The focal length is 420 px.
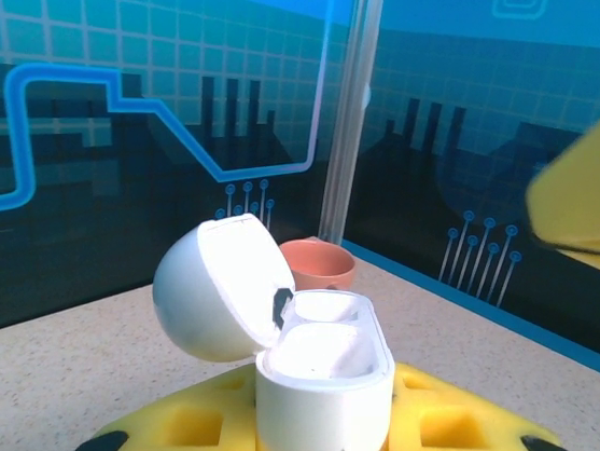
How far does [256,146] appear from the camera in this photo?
0.699 metres

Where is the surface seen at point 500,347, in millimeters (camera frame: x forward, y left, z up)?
(570, -281, -171)

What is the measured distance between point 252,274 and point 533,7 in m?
0.697

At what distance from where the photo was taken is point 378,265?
813 mm

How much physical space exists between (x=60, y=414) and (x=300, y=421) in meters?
0.431

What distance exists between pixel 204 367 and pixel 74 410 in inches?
5.12

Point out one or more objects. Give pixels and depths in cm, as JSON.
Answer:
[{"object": "open white case", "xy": [322, 408], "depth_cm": 5.4}]

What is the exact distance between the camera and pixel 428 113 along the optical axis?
723mm

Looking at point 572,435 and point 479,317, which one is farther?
point 479,317

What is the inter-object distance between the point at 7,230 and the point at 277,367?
524 mm

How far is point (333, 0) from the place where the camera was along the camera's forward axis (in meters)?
0.715

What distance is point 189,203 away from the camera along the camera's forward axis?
63.9 cm

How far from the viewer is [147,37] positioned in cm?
51.9

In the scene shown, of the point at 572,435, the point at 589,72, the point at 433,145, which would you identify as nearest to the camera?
the point at 572,435

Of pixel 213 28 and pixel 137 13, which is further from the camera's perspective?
pixel 213 28

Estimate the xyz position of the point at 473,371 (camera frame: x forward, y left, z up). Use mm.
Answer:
(516, -220, -185)

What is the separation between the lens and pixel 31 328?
0.501m

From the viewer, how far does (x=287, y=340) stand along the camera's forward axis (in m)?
0.068
